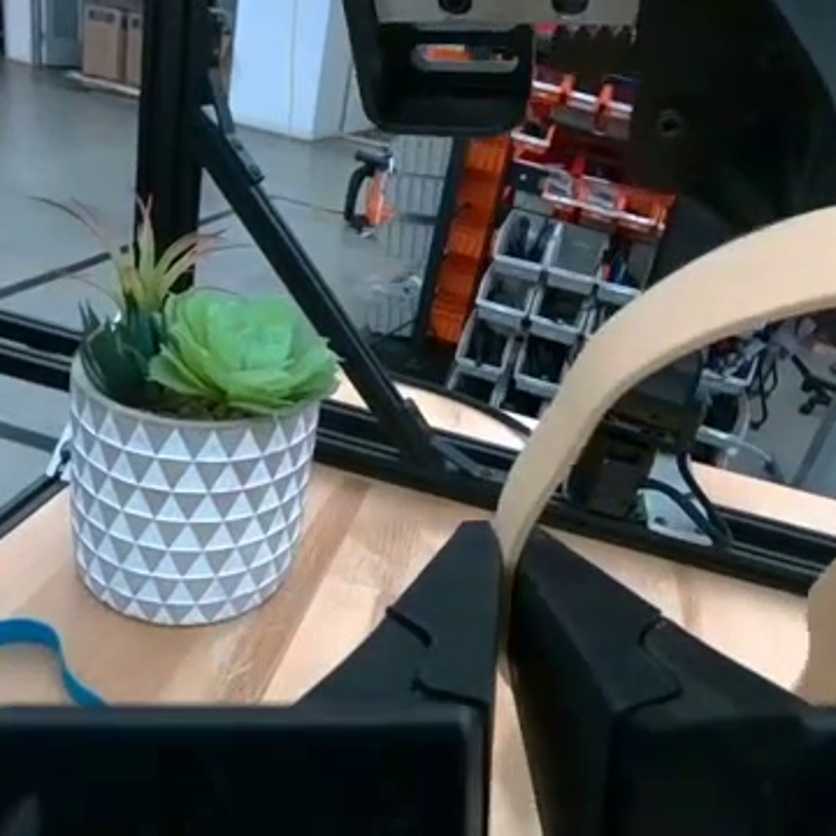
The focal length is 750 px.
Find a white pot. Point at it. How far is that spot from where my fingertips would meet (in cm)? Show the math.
Where the fingertips would meet: at (494, 550), depth ~ 10.9 cm
White pot: at (189, 486), depth ~ 36.2 cm
Forward = object depth - fingertip depth = 36.2 - 10.9 = 25.3 cm
Right of the fingertips ~ -12.2 cm
Down from the fingertips ~ 1.2 cm
Distance = sqrt(forward**2 + right**2 + down**2) = sqrt(25.3**2 + (-12.2)**2 + 1.2**2) = 28.1 cm
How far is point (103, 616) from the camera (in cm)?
40.0
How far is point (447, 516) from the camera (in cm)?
55.2
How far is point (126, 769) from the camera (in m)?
0.04
